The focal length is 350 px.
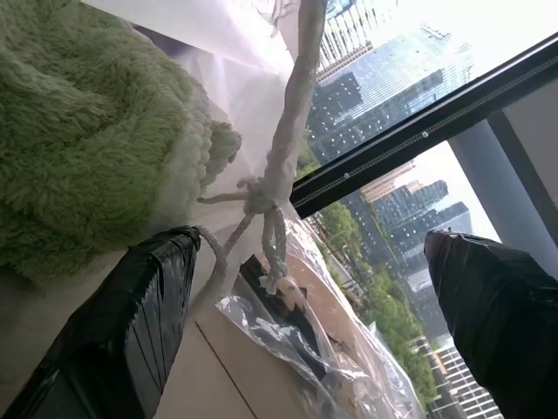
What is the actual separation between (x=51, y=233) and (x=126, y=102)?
40 millimetres

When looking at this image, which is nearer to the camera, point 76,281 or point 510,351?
point 510,351

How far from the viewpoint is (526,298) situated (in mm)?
62

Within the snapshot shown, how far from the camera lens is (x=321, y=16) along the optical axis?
0.094 metres

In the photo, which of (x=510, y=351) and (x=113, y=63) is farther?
(x=113, y=63)

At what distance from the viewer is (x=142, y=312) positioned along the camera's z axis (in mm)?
62

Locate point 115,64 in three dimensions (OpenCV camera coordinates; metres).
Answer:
(-0.045, -0.042, 0.097)

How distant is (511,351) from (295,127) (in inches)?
2.86

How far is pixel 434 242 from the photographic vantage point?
97 mm

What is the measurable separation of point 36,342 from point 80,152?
5.0 cm

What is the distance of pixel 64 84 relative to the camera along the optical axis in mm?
89

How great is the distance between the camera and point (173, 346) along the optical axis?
0.080 m

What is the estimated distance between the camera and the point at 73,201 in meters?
0.079

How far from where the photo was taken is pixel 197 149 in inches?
4.10

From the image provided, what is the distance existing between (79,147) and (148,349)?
51 mm

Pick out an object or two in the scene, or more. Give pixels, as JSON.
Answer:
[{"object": "knotted white cord", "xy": [266, 196]}]

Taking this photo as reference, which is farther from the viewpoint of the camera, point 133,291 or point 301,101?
point 301,101

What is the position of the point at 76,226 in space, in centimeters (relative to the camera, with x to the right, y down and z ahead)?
(-4.7, 0.3, 8.2)
